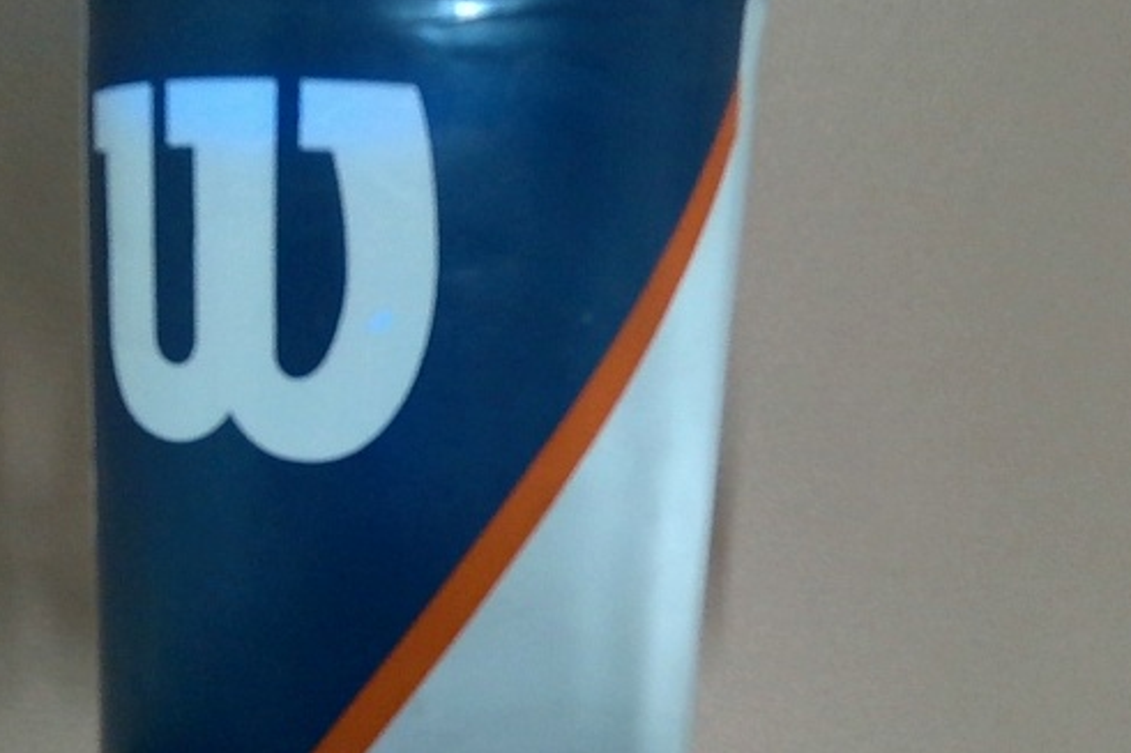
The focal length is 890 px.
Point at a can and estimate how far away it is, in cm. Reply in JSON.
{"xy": [422, 123], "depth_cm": 7.5}
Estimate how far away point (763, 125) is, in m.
0.176
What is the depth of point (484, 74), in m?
0.075
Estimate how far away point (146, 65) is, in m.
0.081
